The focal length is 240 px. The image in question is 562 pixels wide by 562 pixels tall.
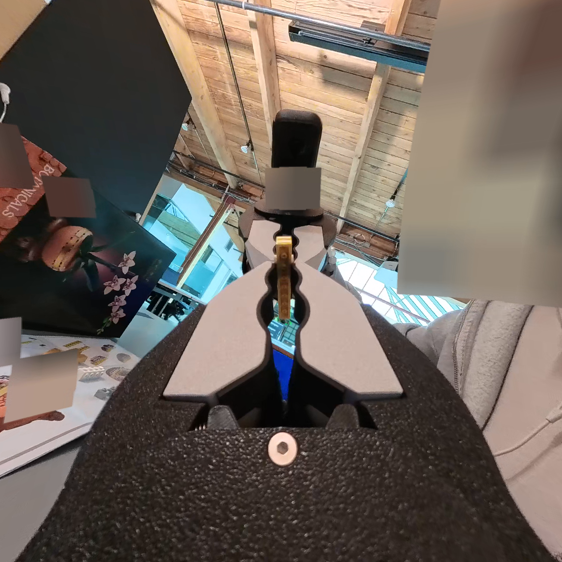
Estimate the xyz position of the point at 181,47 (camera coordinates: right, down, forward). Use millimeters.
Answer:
(-1204, -2823, 2928)

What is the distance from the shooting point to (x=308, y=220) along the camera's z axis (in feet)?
0.776

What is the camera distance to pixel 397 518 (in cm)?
4.1

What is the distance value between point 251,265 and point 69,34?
0.471 meters

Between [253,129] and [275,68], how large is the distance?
1085 mm

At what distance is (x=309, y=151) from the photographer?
228mm

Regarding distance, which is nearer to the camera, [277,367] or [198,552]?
[198,552]

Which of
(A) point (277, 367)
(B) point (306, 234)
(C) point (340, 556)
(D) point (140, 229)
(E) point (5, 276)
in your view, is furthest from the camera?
(A) point (277, 367)

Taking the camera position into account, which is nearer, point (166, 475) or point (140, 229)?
point (166, 475)

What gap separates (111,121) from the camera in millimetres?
434

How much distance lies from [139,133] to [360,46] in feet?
7.119

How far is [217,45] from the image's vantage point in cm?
286.5

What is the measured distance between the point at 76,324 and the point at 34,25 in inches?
15.54

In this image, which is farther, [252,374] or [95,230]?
[95,230]

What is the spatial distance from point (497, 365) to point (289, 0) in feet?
10.643

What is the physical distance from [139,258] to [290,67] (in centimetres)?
326.6

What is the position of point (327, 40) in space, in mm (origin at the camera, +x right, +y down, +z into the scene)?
(362, -1881, 1886)

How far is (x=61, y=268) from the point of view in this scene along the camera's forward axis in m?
0.310

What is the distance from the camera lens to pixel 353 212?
440.4 cm

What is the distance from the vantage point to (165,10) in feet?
8.623

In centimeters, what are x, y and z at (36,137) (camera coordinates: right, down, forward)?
(-33.6, -19.8, 33.6)

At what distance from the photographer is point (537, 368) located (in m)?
0.214

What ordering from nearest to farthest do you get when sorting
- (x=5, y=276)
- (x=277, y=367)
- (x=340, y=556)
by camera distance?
(x=340, y=556), (x=5, y=276), (x=277, y=367)
